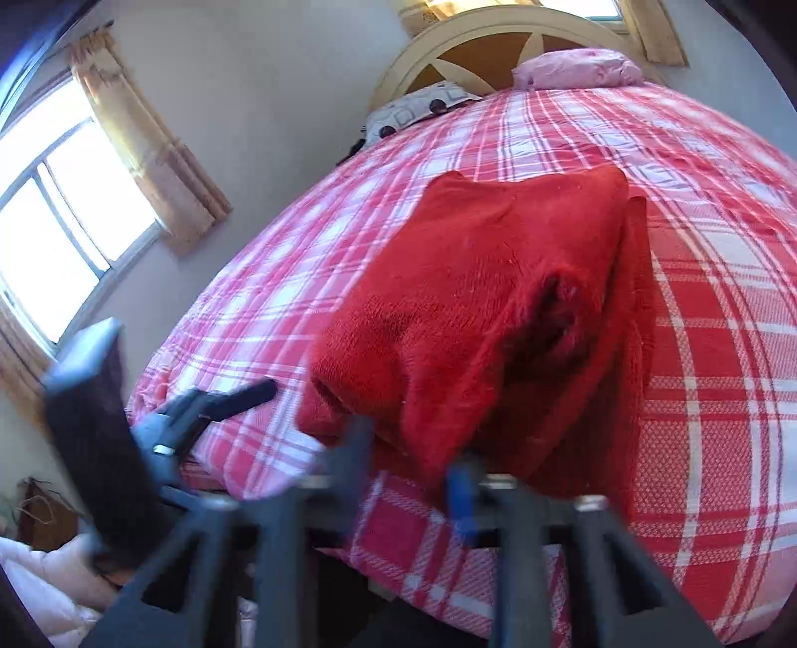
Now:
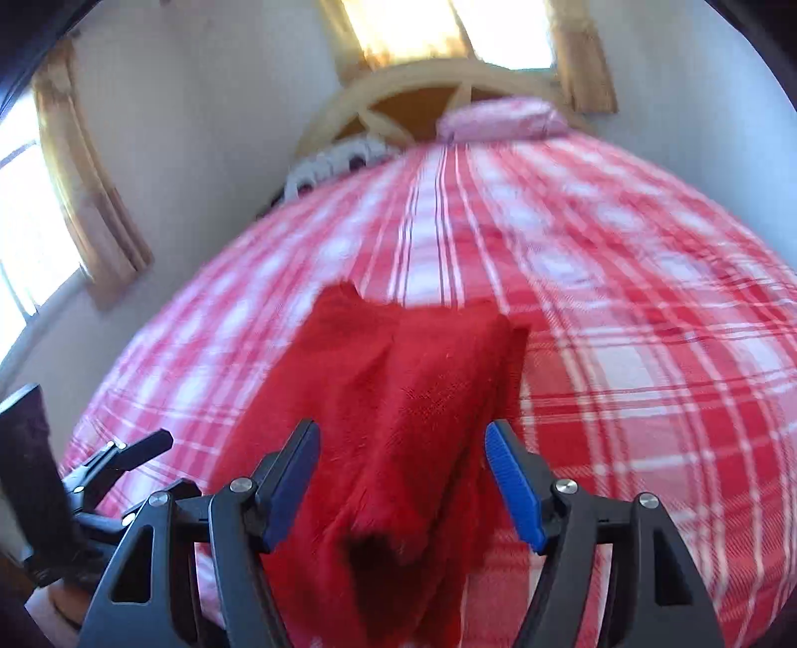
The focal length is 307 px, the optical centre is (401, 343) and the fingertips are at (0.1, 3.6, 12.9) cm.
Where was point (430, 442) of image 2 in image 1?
[586, 242]
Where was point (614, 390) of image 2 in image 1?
[730, 263]
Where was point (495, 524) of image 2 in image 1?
[651, 368]
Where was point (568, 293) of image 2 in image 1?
[671, 193]
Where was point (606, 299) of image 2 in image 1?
[706, 200]
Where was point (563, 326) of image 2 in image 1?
[673, 214]
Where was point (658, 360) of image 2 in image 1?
[759, 249]
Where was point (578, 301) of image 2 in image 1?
[681, 199]
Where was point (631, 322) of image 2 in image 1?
[731, 219]
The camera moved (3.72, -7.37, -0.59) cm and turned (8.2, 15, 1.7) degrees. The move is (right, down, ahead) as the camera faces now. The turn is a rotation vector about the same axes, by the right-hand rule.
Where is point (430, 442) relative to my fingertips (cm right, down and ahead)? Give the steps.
In image 1: (586, 242)
Lens distortion: too large to triangulate
Depth ≈ 14.7 cm
Right of the camera ≈ 1.4 cm
Down from the camera ≈ 5.0 cm
From the fingertips = (right, down, depth) - fingertips = (1.4, 5.0, 14.7) - (0.1, 3.6, 12.9) = (1.3, 1.4, 1.8) cm
Would closing now pinch that exact spot? maybe
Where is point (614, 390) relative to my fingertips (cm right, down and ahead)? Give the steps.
In image 1: (730, 263)
Lens distortion: too large to triangulate
Depth ≈ 17.5 cm
Right of the camera ≈ 15.0 cm
Down from the camera ≈ 3.3 cm
From the fingertips = (right, down, depth) - fingertips = (15.0, 3.3, 17.5) - (0.1, 3.6, 12.9) = (14.9, -0.3, 4.6) cm
Would closing now pinch that exact spot? no
